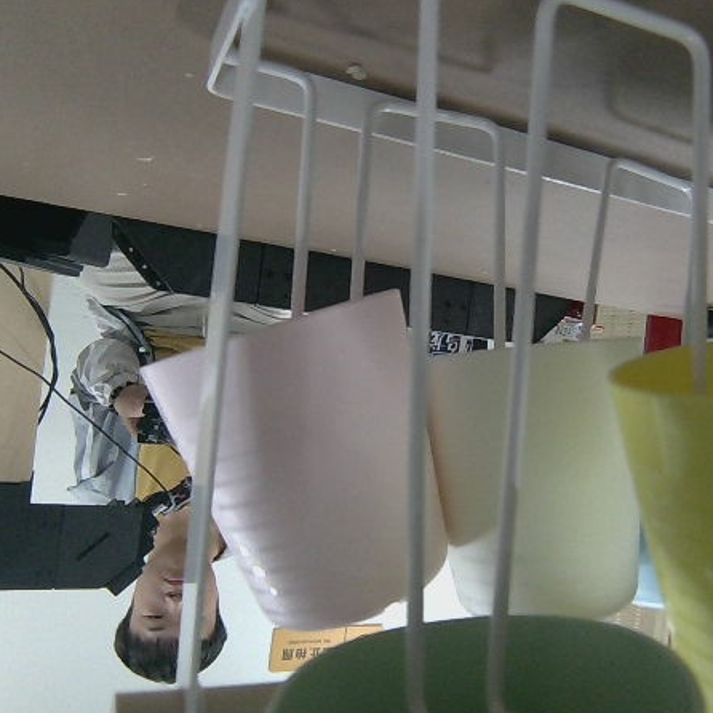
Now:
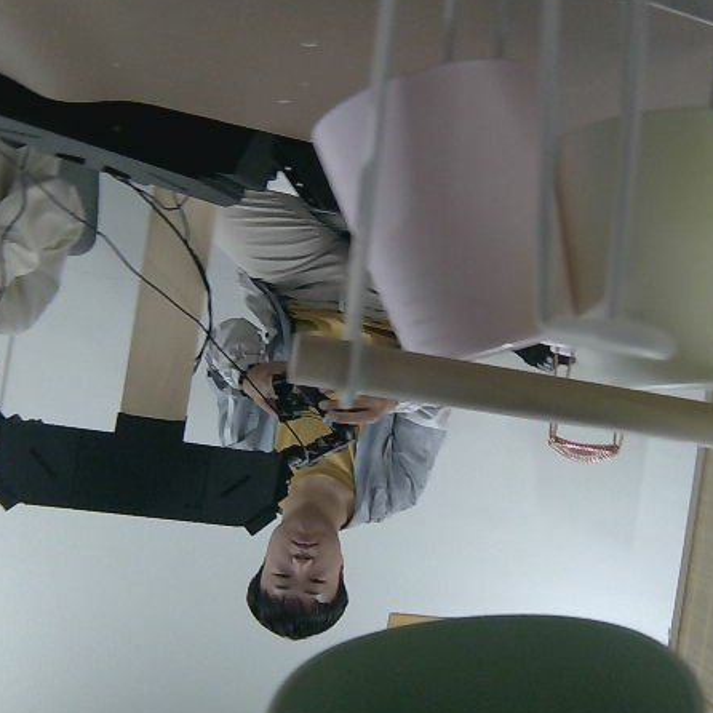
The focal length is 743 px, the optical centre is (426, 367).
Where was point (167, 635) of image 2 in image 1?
[12, 681]
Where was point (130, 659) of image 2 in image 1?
out of view
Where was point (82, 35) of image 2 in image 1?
out of view
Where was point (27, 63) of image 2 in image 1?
out of view
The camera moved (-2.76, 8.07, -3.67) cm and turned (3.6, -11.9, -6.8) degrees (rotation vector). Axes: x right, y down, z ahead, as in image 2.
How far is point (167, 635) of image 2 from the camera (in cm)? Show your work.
Match in image 1: (12, 681)
Lens distortion: small
With the camera's turn undone = (12, 681) rotated by (-3.6, 11.9, 6.8) degrees = (154, 666)
Disparity in y = 666 − 635 = 31 px
Pixels from centre = 666 − 367 = 299 px
Depth = (focal length × move down − pixels from centre × move ahead) ÷ disparity = (743 × 8.07 − 299 × (-3.67)) ÷ 31 = (5996.01 − (-1097.33)) ÷ 31 = 7093.34 ÷ 31 = 228.8 cm
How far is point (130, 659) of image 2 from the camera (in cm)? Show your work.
Match in image 1: out of view, so can't triangulate
Depth by eye ≈ 223.3 cm
